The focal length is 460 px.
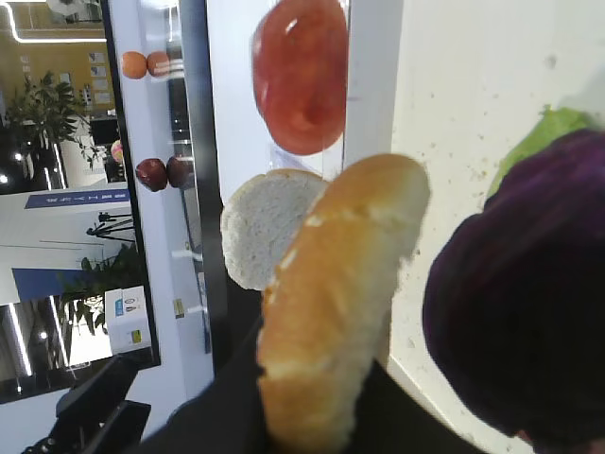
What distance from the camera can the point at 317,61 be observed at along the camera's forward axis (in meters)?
0.246

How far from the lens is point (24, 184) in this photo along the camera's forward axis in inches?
174.27

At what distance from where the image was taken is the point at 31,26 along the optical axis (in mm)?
4262

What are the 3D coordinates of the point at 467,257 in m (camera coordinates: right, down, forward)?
(0.048, 0.013, 0.137)

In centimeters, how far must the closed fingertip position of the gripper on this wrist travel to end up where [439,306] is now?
4.8

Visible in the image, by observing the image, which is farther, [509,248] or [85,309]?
[85,309]

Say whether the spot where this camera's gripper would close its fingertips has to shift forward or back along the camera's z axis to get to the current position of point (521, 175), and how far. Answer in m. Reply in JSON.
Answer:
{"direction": "forward", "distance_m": 0.019}

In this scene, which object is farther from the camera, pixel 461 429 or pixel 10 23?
pixel 10 23

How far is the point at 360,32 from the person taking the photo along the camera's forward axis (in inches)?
8.84

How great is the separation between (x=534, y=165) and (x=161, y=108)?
128.2 centimetres

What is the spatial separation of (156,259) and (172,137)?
1.537ft

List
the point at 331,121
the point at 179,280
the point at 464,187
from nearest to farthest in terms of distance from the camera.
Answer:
the point at 464,187 < the point at 331,121 < the point at 179,280

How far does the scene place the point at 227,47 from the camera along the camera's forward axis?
0.553 m

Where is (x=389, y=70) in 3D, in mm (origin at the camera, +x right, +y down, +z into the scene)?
(43, -72, 233)

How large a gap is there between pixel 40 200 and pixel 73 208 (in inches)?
10.10

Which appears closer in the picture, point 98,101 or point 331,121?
point 331,121

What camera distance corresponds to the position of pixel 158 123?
1315mm

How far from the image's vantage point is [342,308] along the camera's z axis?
0.229 feet

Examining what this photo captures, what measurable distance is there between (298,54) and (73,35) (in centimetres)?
485.4

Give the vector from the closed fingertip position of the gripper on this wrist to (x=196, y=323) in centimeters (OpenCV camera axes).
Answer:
(-37.1, 34.6, 146.0)

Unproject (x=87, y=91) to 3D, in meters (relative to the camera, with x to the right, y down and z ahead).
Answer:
(-2.048, -1.144, 4.380)

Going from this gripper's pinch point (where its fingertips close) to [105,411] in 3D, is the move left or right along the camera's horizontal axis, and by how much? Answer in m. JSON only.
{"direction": "left", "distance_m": 0.168}

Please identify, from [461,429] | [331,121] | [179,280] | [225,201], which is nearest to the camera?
[461,429]

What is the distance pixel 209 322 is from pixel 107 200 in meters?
3.110

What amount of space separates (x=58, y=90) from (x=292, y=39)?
4.836m

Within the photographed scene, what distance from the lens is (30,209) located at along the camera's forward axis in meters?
3.608

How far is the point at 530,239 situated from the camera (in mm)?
119
